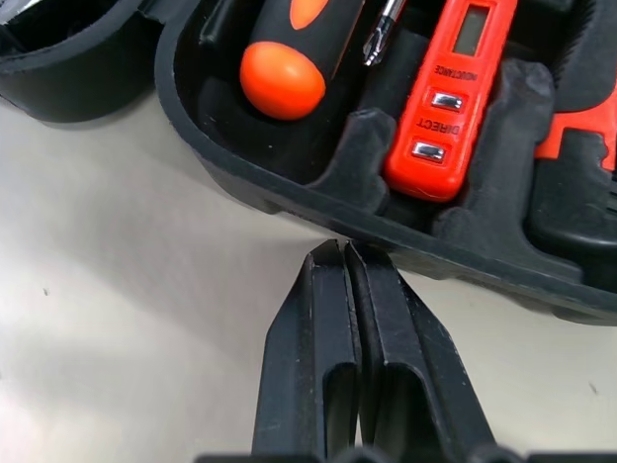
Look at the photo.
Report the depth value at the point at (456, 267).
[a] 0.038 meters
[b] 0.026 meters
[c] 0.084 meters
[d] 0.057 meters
c
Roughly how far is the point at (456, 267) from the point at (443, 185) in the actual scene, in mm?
21 millimeters.
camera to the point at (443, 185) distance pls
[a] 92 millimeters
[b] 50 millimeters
a
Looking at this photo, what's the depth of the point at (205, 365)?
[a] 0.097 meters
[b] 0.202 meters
a
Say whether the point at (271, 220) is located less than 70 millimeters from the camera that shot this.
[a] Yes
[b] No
b
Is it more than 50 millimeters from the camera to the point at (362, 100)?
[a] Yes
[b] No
a
